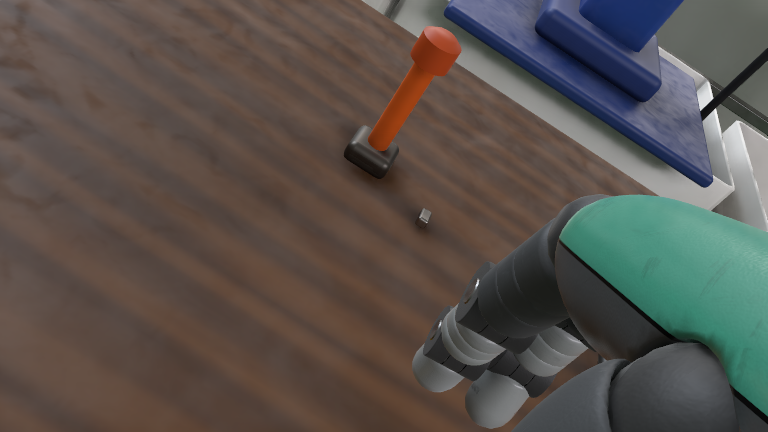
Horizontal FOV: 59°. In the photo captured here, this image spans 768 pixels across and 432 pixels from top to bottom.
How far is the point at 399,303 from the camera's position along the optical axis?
417mm

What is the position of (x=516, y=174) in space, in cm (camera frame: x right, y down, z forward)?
(11.5, -3.6, 58.9)

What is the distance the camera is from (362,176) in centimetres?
48.4

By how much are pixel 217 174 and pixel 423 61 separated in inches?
5.80

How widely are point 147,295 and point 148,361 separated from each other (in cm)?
3.7

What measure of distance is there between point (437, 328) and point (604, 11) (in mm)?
962

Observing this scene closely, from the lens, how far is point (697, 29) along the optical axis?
314.8 cm

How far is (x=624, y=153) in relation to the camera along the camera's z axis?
3.642ft

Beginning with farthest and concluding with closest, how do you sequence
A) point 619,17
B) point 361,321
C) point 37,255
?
point 619,17, point 361,321, point 37,255

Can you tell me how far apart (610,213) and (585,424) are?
0.183 feet

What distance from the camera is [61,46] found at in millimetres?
427

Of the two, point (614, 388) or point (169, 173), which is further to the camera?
point (169, 173)

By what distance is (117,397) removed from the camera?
0.30m

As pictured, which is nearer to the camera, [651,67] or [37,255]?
[37,255]

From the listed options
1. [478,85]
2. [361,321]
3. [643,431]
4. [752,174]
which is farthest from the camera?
[752,174]

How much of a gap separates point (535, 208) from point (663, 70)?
84.6 centimetres

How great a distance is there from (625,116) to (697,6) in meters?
2.46

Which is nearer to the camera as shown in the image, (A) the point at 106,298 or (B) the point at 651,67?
(A) the point at 106,298

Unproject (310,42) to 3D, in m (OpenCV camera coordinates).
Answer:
(-0.062, -0.146, 0.574)

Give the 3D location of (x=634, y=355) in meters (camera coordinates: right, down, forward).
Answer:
(0.040, 0.022, 0.108)

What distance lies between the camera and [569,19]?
1.04m

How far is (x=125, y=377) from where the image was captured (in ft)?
1.00

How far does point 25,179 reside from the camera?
34.8cm
